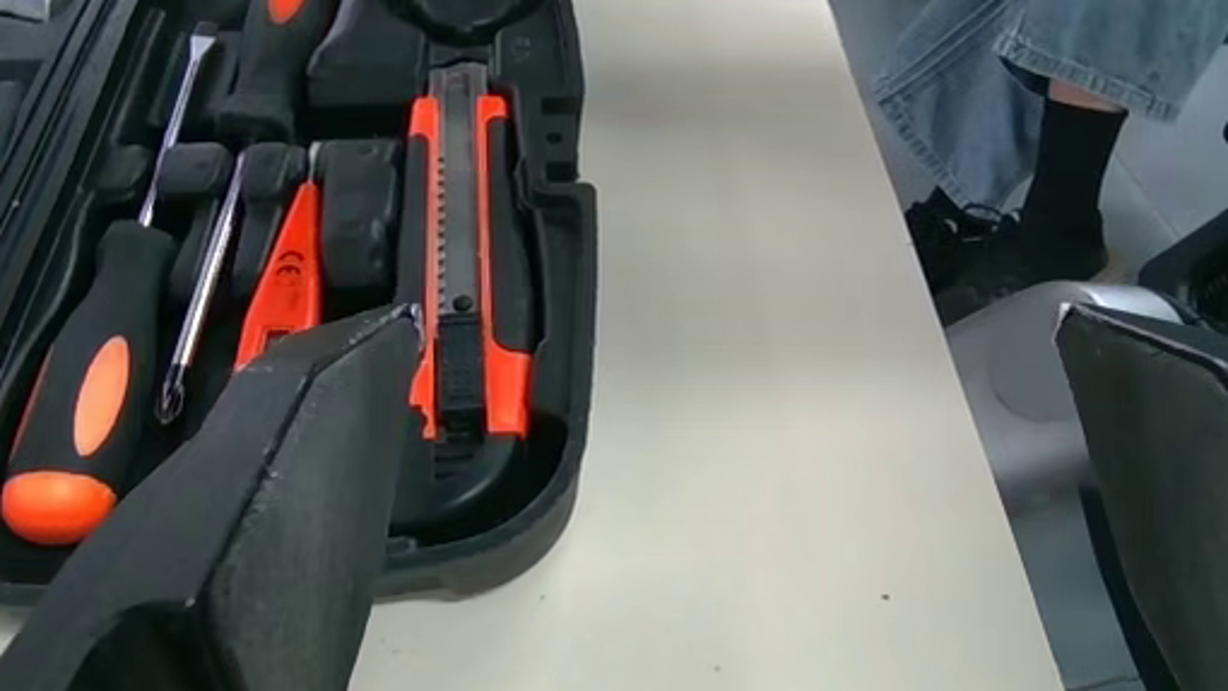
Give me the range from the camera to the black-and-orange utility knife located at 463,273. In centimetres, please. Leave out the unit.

24

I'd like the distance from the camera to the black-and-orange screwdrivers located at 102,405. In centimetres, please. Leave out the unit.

21

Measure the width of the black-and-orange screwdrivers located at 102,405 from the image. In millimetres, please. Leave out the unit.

24

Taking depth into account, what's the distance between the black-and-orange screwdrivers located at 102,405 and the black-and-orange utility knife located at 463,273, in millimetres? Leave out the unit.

86

